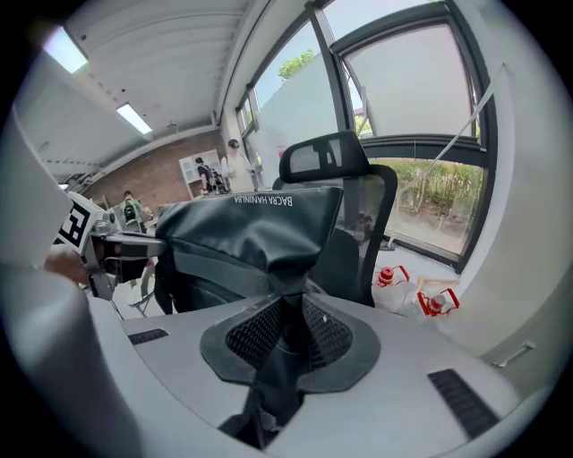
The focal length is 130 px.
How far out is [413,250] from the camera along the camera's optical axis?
2.494 ft

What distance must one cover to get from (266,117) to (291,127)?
2.244 ft

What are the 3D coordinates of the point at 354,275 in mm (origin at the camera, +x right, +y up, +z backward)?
(229, -170, -445)

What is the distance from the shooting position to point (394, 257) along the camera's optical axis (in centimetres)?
76.4

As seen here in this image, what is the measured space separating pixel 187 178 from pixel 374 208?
158.05 inches

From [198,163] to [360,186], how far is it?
389.6 cm

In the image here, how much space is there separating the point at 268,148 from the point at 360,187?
2.588 ft

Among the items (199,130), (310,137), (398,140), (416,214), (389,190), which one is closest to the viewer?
(389,190)

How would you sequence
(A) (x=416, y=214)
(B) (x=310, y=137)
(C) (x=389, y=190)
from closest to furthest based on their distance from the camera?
1. (C) (x=389, y=190)
2. (A) (x=416, y=214)
3. (B) (x=310, y=137)

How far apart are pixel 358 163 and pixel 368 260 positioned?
0.33 m

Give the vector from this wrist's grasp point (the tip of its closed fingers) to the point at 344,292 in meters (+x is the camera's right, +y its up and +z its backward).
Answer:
(0.206, -0.193, -0.355)

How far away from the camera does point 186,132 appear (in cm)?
242.3

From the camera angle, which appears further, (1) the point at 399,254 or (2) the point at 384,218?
(1) the point at 399,254

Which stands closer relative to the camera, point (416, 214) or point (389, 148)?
point (389, 148)

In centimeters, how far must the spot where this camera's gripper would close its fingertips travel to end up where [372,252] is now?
41.7

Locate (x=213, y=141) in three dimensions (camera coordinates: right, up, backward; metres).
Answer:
(-2.063, 2.292, -2.942)

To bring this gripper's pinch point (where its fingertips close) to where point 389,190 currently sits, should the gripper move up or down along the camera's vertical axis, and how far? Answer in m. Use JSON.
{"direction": "up", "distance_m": 0.176}

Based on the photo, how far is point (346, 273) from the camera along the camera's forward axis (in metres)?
0.46

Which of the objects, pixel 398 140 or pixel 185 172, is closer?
pixel 398 140

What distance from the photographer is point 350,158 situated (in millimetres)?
400

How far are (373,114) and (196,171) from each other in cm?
378.5

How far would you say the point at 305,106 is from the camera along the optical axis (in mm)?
1025

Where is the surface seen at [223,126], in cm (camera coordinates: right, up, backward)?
(-163.8, 245.2, -261.0)

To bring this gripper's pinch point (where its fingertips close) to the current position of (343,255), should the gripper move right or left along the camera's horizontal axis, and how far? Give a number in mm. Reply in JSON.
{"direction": "right", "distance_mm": 198}

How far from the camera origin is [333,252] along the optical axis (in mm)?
493

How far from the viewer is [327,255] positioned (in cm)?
50.8

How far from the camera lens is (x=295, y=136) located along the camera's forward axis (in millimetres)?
1339
